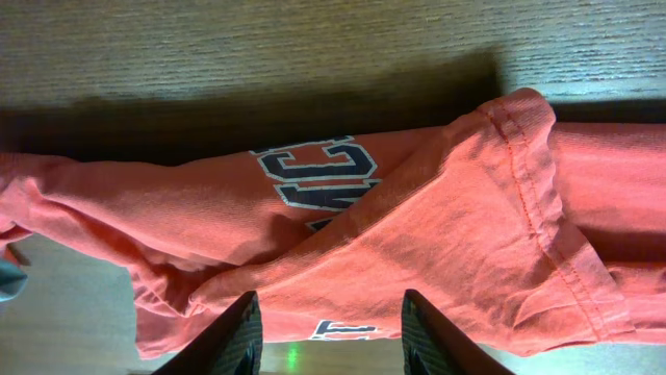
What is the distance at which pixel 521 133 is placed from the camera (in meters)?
0.116

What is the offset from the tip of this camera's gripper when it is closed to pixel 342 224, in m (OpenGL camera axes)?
(0.005, 0.019, -0.039)

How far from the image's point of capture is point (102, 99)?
0.154m

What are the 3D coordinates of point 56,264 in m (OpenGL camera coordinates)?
(-0.209, -0.057, -0.251)

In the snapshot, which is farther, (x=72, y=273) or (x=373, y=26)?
(x=72, y=273)

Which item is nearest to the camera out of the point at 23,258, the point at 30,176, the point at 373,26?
the point at 373,26

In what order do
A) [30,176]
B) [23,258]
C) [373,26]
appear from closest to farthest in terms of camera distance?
[373,26]
[30,176]
[23,258]

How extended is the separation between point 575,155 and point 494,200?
3.9cm

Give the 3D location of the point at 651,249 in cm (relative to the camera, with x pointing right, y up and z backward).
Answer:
(15.5, -3.0, -16.3)

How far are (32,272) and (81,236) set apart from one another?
159 mm

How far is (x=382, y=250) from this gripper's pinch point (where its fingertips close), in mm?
52

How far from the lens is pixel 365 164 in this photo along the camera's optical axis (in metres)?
0.135

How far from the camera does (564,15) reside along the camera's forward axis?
11.7cm

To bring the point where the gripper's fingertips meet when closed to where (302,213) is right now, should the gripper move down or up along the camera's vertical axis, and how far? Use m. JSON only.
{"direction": "up", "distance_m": 0.023}

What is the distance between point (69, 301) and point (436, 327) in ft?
1.123

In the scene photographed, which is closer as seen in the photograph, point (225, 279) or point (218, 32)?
point (218, 32)

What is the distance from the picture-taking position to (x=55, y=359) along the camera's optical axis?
39.1 cm

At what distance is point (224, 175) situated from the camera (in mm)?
142

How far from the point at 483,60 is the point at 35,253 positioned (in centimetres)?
31.3

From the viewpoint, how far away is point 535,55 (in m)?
0.126

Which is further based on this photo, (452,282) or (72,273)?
(72,273)

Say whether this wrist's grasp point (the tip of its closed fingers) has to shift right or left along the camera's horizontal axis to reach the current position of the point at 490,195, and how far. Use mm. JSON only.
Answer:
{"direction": "right", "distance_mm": 62}

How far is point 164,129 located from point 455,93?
134 millimetres

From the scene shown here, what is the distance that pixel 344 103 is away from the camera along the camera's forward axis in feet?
0.478

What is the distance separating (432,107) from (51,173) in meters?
0.170

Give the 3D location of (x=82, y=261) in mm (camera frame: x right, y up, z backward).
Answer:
(-185, -54, -246)

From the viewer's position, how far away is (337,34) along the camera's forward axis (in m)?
0.127
